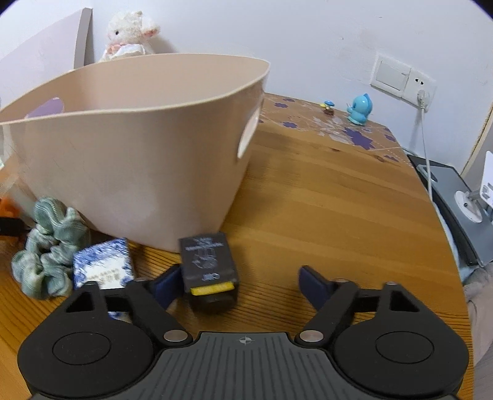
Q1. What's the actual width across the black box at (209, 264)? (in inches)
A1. 1.2 inches

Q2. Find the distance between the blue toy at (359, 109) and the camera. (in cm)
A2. 39.0 centimeters

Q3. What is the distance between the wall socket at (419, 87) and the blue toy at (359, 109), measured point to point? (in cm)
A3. 19.6 centimeters

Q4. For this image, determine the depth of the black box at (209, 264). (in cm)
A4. 13.0 centimeters

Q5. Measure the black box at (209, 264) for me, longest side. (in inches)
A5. 2.0 inches

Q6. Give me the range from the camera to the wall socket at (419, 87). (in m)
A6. 0.358 meters

